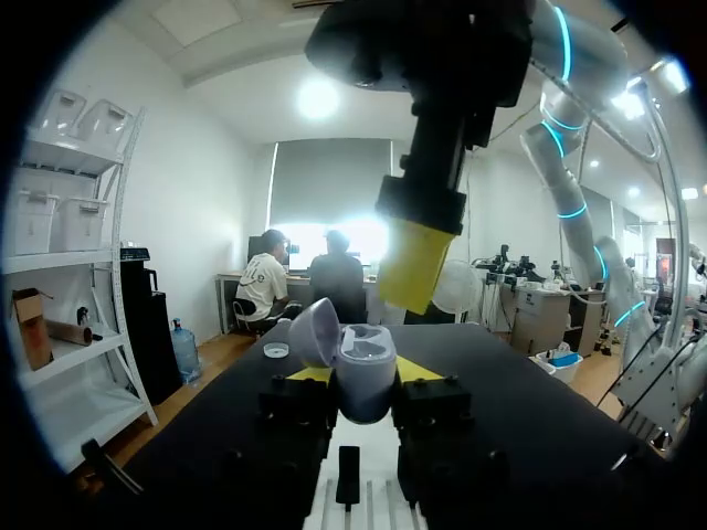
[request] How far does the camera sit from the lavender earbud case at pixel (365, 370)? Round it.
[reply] 0.1 m
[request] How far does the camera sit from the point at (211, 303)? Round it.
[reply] 2.1 m
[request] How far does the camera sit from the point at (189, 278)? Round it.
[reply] 1.7 m
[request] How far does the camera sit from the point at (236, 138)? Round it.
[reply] 2.2 m
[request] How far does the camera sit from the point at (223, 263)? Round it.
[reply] 2.3 m
